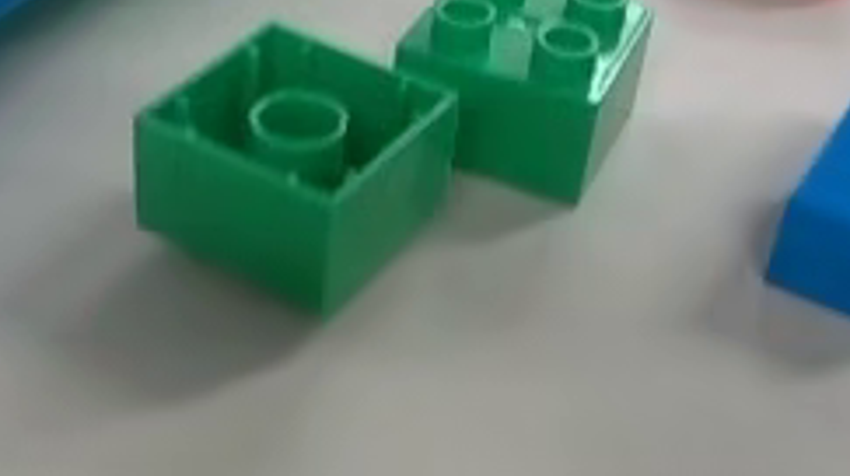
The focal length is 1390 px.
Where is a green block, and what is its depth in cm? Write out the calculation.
Pixel: (295, 166)
Opposite edges: (152, 109), (428, 219)
Span in the image = sqrt((428 - 152)^2 + (219 - 109)^2) = 297 px
True span: about 4.1 cm
Depth = focal length * true span / span in the image = 1390 * 4.1 / 297 = 19.2 cm
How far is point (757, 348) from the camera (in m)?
0.18
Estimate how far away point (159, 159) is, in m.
0.18
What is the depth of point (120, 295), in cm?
18.5
